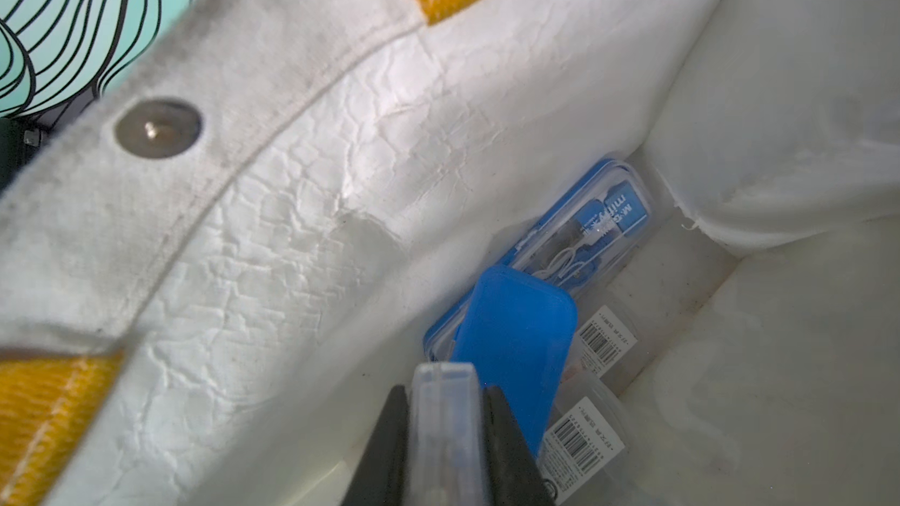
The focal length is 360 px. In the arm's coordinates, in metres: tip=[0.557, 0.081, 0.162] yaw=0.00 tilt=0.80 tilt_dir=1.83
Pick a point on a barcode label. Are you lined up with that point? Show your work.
Barcode label: pixel (580, 440)
Where the gripper would land if lowered vertically: (477, 374)
Error right in the image ≈ 0.041 m
Error up in the image ≈ -0.027 m
Image right, in the arm's axes = (cos(yaw), sin(yaw)) = (cos(0.00), sin(0.00)) = (1.000, 0.000)
Image up, in the arm's axes = (-sin(yaw), cos(yaw)) = (0.000, 1.000)
Move = error right · image right + error up · image up = 0.041 · (1.000, 0.000) + (-0.027) · (0.000, 1.000) = (0.041, -0.027) m
Goal = tip + move = (0.557, 0.081) + (0.041, -0.027) = (0.598, 0.054) m
Distance to move = √(0.041² + (-0.027)²) = 0.049 m
Lined up (within 0.02 m)? 0.049 ≥ 0.02, so no
